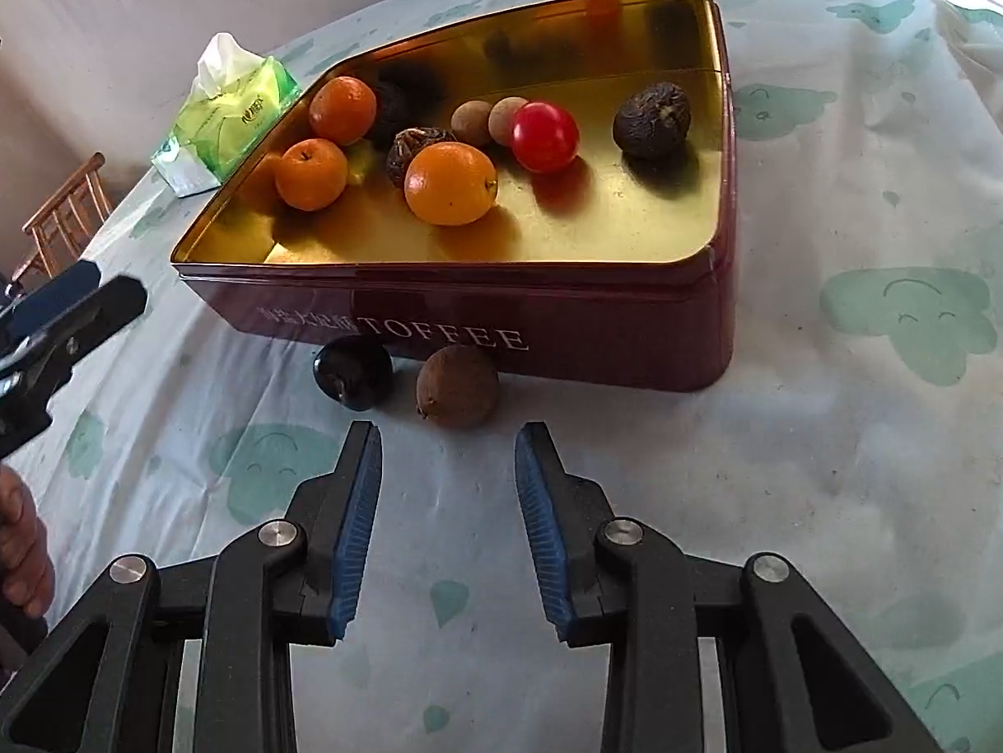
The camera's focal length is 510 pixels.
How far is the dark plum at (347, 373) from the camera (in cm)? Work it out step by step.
Actual size ≈ 2.8 cm
Edge pixels: (313, 373), (394, 373)
Size in pixels = 394 - 313 = 81 px
Depth = focal length * actual size / size in pixels = 510 * 2.8 / 81 = 17.6 cm
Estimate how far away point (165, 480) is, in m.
0.201
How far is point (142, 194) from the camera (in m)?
0.551
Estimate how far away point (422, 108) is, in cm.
30.3
